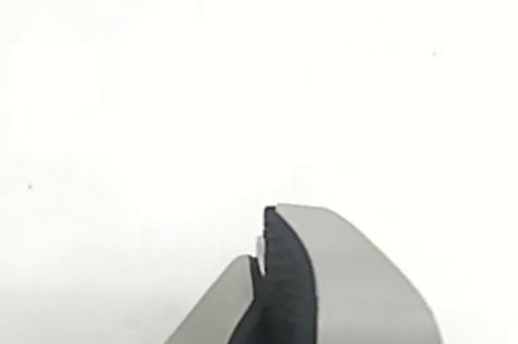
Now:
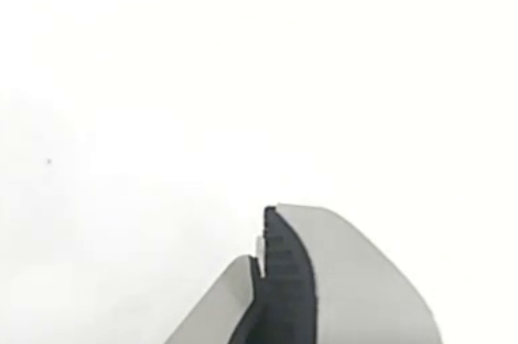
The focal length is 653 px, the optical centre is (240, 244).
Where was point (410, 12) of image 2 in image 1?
out of view
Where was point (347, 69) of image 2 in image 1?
out of view
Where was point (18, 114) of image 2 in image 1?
out of view
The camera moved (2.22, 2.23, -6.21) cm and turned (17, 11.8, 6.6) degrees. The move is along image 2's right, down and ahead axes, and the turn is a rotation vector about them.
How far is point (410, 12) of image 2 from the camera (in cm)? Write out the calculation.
In image 1: out of view, so can't triangulate
Depth ≈ 32.2 cm
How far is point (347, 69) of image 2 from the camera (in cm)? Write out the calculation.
In image 1: out of view, so can't triangulate
Depth ≈ 29.1 cm
